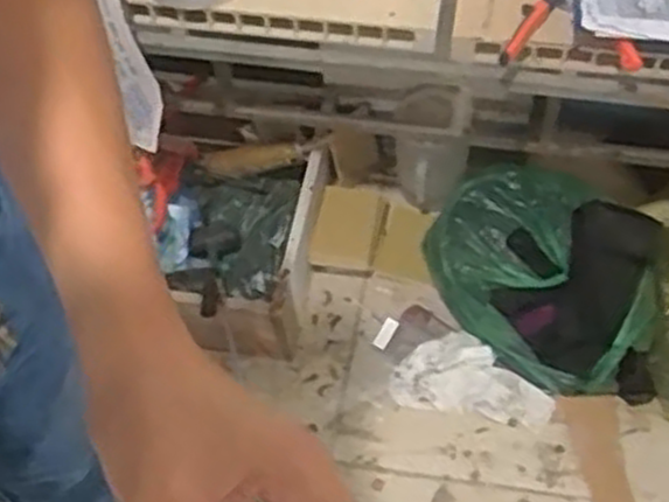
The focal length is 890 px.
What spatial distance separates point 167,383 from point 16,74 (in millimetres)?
140

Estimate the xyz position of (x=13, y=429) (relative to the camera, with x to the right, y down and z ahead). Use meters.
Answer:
(-0.254, 0.142, 0.726)

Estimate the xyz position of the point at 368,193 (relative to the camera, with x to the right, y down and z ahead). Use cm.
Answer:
(5.8, -9.7, 149.2)

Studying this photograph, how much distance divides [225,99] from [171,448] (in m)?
1.14

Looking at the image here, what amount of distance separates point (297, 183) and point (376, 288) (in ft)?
0.75

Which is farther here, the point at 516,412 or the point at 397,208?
the point at 397,208

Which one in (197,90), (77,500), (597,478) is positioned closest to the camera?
(77,500)

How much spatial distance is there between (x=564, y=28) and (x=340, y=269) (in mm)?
569

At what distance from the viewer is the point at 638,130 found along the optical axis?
156.0cm

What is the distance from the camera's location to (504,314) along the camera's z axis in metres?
1.30

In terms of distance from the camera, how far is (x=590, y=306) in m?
1.27

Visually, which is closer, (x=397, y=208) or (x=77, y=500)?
(x=77, y=500)

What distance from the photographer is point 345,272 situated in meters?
1.47

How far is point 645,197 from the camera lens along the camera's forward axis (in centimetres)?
147.4

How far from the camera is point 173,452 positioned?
340mm

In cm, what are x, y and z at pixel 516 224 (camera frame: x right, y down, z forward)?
(27.3, -3.9, 132.0)

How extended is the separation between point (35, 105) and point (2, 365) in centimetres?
31.4

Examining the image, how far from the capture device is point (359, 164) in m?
1.56

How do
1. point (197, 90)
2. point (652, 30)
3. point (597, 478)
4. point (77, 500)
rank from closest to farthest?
point (77, 500), point (652, 30), point (597, 478), point (197, 90)

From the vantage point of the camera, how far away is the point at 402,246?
153.0 cm

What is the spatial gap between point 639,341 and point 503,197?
0.29 m

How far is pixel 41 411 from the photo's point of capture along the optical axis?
72.9 cm

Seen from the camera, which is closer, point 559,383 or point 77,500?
point 77,500
